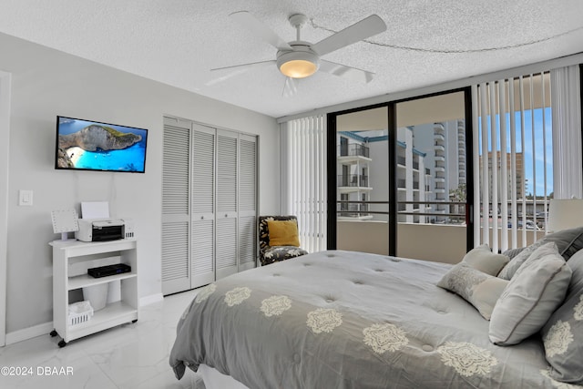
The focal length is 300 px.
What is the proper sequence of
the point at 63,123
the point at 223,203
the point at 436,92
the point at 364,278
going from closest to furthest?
1. the point at 364,278
2. the point at 63,123
3. the point at 436,92
4. the point at 223,203

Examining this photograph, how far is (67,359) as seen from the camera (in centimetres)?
216

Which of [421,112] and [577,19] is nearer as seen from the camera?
[577,19]

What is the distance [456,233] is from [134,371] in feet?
14.9

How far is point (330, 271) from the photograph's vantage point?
1.95m

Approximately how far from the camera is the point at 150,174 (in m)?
3.39

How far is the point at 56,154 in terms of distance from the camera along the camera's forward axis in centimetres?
261

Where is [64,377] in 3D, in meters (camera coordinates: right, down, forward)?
(-1.49, 1.20, 1.94)

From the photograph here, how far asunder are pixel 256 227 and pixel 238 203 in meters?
0.52

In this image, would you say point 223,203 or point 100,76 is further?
point 223,203

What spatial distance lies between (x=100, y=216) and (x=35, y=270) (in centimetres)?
65

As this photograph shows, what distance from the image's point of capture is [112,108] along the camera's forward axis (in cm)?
308

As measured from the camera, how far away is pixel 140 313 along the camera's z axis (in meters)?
3.04

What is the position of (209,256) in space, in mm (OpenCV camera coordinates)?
(-1117, 849, 4059)

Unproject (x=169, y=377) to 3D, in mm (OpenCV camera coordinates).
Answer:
(-801, 1207, 1952)

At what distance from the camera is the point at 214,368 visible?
159cm

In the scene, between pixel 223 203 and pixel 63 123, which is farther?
pixel 223 203

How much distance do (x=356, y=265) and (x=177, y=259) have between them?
2480mm

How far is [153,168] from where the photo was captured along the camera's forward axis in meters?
3.42

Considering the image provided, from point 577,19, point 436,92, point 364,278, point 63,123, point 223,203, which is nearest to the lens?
point 364,278

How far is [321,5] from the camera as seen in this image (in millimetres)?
2062

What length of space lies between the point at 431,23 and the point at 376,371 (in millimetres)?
2403

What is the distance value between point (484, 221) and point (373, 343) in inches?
110
